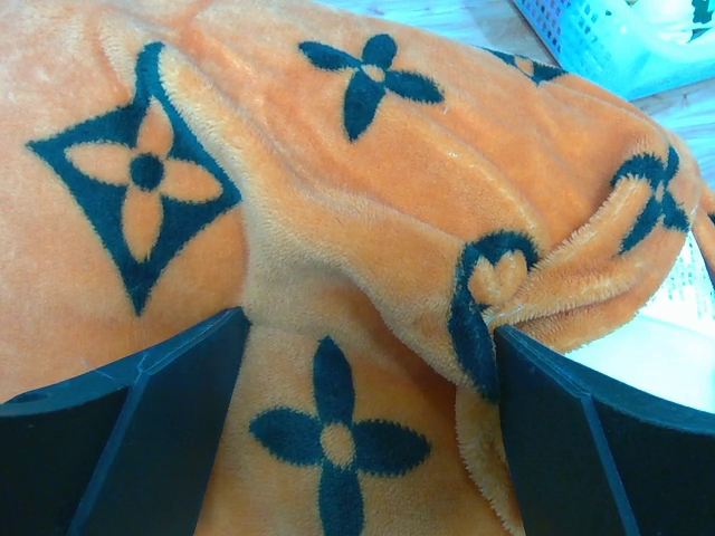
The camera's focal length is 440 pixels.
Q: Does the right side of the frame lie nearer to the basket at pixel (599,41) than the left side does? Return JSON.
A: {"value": "yes"}
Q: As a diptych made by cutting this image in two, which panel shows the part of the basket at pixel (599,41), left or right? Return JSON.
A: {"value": "right"}
